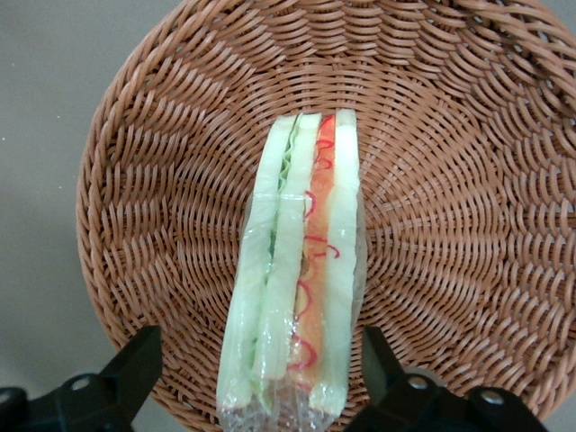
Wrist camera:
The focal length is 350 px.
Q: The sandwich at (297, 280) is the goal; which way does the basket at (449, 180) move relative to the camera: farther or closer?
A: Closer.
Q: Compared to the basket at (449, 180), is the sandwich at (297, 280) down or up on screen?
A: Down.
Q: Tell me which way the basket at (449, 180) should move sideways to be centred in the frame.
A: Left.
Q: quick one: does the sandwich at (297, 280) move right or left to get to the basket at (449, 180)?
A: Right.
